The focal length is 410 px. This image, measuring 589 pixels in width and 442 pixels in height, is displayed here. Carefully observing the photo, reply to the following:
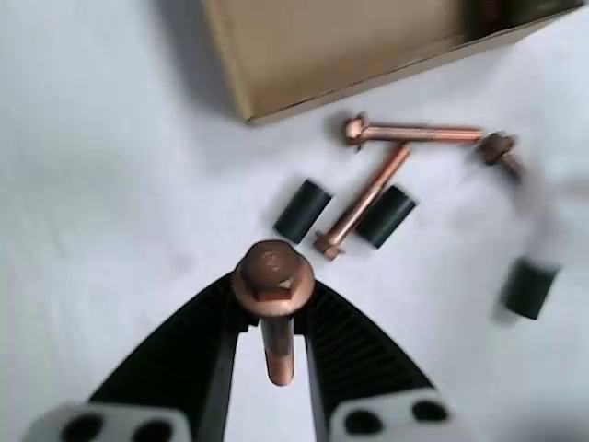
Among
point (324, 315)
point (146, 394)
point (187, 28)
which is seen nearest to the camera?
point (146, 394)

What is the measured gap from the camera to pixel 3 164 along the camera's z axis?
0.813 ft

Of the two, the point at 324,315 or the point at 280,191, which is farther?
the point at 280,191

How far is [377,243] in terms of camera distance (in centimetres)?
23.6

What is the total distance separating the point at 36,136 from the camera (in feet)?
0.803

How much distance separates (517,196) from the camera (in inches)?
9.60

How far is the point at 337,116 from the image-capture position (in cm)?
23.9

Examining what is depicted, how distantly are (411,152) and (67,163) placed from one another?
20.2cm

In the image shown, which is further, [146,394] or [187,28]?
[187,28]

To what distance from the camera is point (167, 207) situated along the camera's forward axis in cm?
24.9

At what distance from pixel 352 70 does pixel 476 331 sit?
0.172 metres

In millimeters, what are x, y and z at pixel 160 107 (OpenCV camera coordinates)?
(-78, -65, 240)

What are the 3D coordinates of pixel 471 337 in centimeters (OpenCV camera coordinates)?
(10.8, 7.1, 25.5)

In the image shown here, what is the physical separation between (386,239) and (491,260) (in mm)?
68

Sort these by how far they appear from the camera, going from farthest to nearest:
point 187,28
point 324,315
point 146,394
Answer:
1. point 187,28
2. point 324,315
3. point 146,394

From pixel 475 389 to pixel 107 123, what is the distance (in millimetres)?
274

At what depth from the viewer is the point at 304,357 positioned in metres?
0.257

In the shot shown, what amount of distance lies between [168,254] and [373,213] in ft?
0.410

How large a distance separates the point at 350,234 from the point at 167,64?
0.143 m

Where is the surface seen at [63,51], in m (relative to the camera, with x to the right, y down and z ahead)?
(-0.131, -0.096, 0.236)

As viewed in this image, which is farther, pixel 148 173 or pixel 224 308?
pixel 148 173

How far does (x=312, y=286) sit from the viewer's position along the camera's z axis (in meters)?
0.116

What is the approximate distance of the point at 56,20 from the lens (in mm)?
234
